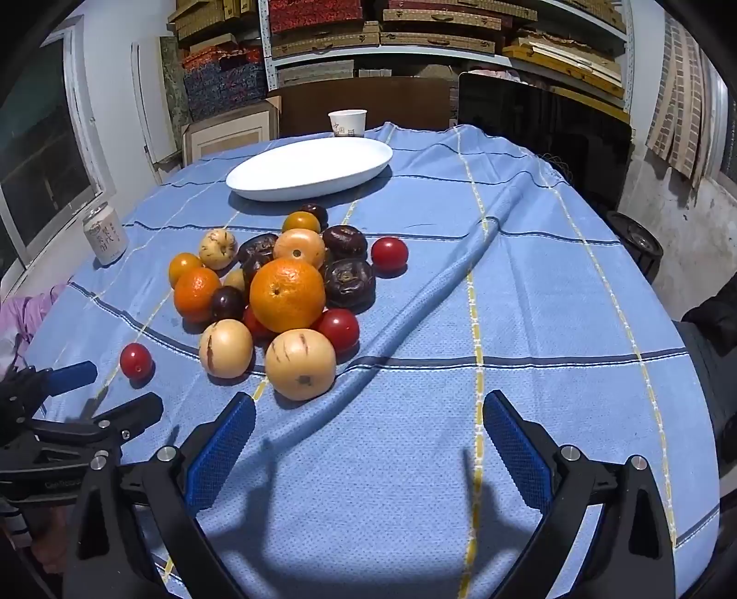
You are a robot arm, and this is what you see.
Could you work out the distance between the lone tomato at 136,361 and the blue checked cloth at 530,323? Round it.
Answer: 31 centimeters
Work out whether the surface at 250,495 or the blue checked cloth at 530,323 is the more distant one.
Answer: The blue checked cloth at 530,323
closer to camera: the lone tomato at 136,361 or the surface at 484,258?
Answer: The lone tomato at 136,361
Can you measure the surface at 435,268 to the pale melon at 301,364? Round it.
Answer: 15 centimeters
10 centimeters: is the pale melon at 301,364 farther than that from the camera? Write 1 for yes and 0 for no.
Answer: 1
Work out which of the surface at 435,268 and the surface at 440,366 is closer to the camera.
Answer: The surface at 440,366
